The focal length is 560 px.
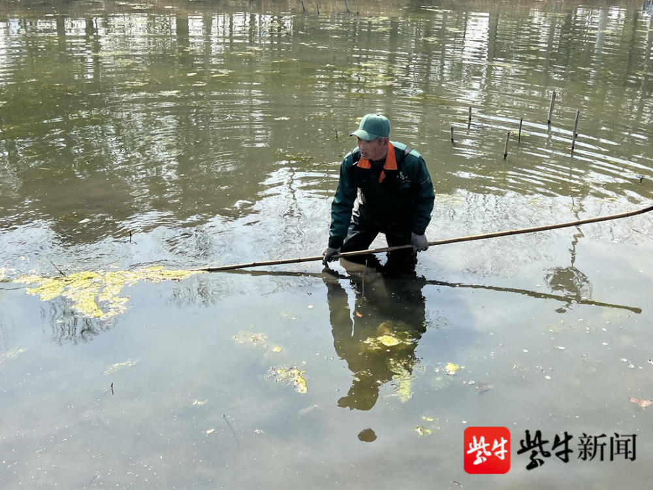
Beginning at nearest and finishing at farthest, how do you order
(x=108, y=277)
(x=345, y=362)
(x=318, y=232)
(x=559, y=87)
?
(x=345, y=362), (x=108, y=277), (x=318, y=232), (x=559, y=87)

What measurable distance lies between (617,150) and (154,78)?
8.92 metres

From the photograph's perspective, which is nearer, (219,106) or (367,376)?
(367,376)

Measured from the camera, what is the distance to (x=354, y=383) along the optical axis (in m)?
3.96

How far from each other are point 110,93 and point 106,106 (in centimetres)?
86

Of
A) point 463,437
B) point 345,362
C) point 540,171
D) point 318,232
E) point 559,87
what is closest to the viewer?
point 463,437

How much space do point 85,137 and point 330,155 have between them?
3.70 m

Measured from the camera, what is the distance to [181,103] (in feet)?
33.4

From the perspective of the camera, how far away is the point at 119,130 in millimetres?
8750

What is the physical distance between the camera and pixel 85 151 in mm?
7965

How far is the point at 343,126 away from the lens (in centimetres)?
929

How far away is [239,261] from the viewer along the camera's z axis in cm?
551

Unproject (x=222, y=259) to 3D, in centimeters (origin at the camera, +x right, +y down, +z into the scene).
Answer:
(-102, 14, 552)

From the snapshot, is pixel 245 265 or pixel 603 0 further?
pixel 603 0

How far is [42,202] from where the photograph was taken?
6535mm

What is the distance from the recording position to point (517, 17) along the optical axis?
22.7 metres

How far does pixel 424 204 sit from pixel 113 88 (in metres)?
8.25

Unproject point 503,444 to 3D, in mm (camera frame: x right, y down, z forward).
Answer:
(1081, 1221, 3447)

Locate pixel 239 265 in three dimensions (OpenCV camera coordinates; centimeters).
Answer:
(-80, 19, 518)

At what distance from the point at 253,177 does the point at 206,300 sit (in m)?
2.88

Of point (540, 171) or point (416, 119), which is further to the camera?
point (416, 119)

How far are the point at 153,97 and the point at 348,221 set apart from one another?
22.9ft

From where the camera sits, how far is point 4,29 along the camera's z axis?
17.1 metres
